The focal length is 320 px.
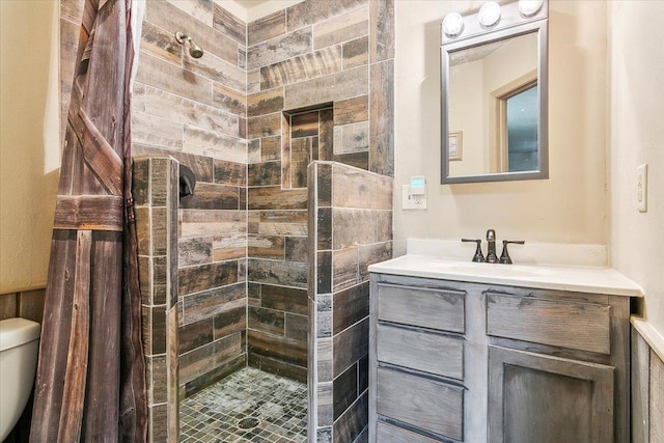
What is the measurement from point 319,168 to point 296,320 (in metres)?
1.26

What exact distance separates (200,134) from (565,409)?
225 cm

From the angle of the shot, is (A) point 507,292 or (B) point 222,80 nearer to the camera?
(A) point 507,292

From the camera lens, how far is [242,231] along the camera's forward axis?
7.68 feet

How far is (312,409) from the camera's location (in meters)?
1.30

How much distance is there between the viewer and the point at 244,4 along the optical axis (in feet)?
7.64

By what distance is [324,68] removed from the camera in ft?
6.86

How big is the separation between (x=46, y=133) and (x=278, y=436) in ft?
5.80

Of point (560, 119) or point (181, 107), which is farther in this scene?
point (181, 107)

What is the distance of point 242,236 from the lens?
234 centimetres

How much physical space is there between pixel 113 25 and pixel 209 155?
0.98m

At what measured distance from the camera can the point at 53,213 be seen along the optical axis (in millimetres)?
1385

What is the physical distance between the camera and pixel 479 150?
1.61 m

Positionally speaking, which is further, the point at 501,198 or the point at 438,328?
the point at 501,198

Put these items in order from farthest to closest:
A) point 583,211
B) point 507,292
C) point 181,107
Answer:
1. point 181,107
2. point 583,211
3. point 507,292

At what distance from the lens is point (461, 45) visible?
1.62m

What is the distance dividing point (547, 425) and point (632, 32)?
53.0 inches

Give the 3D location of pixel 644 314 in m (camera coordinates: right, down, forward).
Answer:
(0.91, 0.27, 0.92)

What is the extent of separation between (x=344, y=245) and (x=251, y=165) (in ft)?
4.28

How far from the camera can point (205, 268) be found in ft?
6.78

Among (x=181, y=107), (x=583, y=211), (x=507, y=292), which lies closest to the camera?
(x=507, y=292)

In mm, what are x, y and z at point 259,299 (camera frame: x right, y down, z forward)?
(-530, 571, 2322)

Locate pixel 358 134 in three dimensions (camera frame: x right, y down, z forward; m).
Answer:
(0.17, -0.55, 1.98)
